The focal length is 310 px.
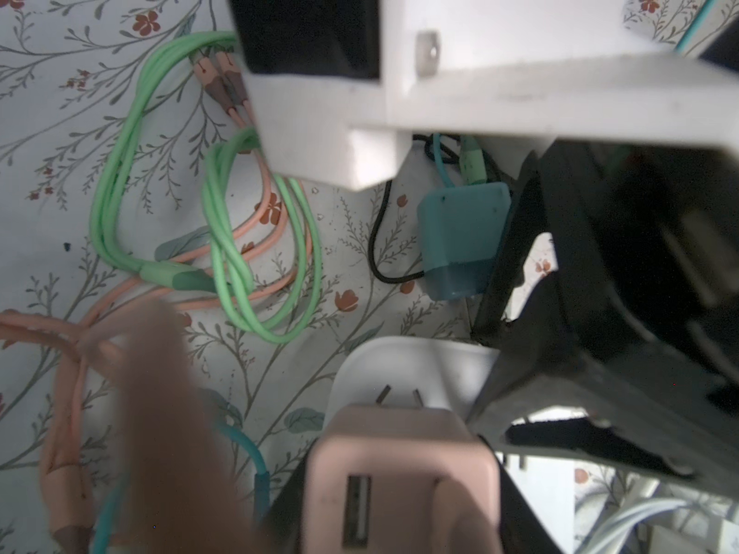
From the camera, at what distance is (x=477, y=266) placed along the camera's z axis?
0.130 m

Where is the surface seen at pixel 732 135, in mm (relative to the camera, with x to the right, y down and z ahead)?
(48, -17, 36)

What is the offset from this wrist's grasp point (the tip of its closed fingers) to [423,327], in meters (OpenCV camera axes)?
(0.020, -0.027, 0.060)

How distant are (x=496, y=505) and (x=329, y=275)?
118 millimetres

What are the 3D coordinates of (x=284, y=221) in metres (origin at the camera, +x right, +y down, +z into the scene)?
(-0.043, -0.027, 0.167)

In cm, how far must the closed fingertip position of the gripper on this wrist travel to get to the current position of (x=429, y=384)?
3.3

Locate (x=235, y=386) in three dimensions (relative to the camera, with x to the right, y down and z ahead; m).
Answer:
(-0.061, 0.047, 0.151)

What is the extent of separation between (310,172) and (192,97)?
0.515 ft

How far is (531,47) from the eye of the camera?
0.176ft

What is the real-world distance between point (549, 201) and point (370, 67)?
50 millimetres

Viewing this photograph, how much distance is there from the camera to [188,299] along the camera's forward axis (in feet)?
0.522

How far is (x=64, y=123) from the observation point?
0.591 ft

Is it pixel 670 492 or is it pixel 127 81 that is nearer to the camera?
pixel 670 492

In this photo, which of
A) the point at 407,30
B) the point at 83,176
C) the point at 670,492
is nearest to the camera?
the point at 407,30

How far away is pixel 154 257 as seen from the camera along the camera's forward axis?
0.539 feet

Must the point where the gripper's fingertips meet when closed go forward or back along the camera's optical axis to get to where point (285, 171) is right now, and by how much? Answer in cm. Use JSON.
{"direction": "back", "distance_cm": 2.0}

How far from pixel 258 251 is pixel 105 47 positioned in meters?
0.146

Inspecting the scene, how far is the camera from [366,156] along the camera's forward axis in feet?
0.215

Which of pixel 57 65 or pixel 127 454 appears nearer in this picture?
pixel 127 454

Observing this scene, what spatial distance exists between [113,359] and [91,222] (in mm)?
63

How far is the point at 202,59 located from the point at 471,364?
0.671ft

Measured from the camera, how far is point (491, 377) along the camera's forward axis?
0.085 meters

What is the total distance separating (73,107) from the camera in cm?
18.2

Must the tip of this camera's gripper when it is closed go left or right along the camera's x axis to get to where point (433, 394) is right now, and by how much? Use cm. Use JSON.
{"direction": "right", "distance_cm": 1.7}

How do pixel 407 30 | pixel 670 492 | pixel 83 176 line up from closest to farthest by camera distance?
pixel 407 30 < pixel 670 492 < pixel 83 176

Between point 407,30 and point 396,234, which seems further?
point 396,234

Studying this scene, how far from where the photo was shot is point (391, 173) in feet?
0.238
